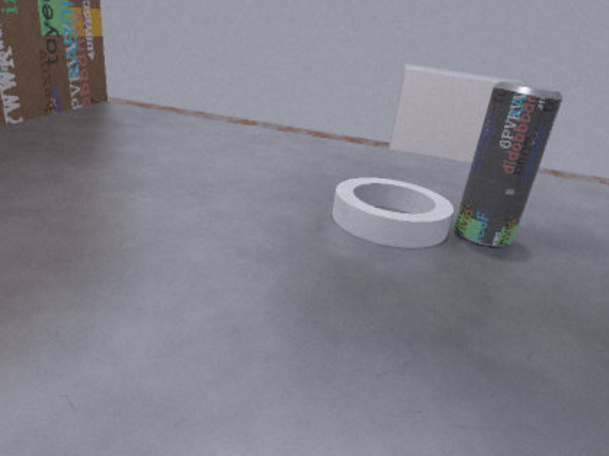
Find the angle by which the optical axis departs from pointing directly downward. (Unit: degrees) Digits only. 66
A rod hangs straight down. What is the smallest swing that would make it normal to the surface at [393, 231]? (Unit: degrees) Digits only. 90
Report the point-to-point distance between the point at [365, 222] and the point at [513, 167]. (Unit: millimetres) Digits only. 126
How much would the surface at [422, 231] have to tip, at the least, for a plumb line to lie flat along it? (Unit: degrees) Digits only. 0
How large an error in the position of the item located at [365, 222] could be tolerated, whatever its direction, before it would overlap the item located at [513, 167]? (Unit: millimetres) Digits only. 6
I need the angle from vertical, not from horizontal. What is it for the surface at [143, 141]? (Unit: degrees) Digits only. 90
